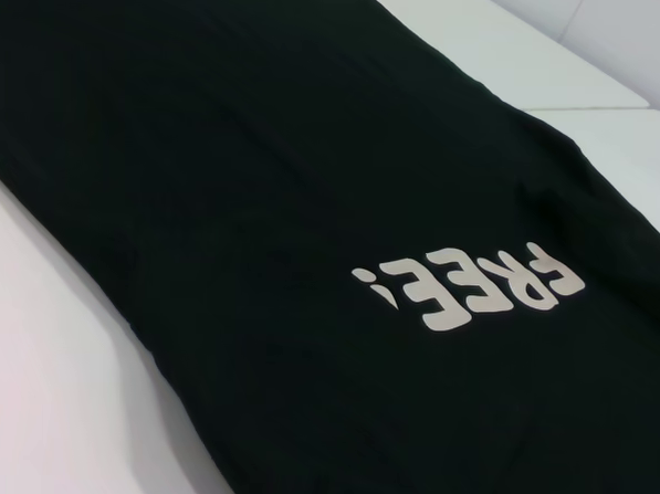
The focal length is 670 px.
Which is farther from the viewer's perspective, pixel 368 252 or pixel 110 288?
pixel 368 252

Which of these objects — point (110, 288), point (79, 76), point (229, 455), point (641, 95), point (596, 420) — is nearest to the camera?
point (229, 455)

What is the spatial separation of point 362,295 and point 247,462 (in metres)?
0.13

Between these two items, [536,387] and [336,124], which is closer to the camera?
[536,387]

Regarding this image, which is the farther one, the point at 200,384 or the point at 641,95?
the point at 641,95

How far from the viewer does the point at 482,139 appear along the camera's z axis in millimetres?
583

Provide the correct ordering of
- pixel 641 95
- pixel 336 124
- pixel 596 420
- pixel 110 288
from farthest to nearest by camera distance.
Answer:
pixel 641 95 → pixel 336 124 → pixel 596 420 → pixel 110 288

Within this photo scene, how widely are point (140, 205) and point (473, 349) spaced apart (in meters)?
0.18

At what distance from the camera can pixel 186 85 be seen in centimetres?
46.1

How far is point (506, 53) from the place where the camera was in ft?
2.82

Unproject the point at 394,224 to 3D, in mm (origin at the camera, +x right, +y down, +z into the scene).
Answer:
(40, -14, 416)

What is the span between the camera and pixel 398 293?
359 millimetres

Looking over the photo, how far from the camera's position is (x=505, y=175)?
21.19 inches

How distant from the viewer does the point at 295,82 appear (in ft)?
1.76

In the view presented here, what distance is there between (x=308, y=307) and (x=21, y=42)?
0.862ft

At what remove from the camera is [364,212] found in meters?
0.41

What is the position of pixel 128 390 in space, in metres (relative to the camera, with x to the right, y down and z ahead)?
(-0.075, 0.054, 0.253)

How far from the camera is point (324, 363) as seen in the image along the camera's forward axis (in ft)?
0.96

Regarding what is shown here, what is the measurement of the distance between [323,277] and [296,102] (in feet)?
0.67

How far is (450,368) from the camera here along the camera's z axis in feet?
1.06

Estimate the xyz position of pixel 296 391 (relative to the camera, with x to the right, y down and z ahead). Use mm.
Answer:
(-13, 59, 274)

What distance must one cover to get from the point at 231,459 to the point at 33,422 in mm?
68

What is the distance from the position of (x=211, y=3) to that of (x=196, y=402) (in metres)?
0.45
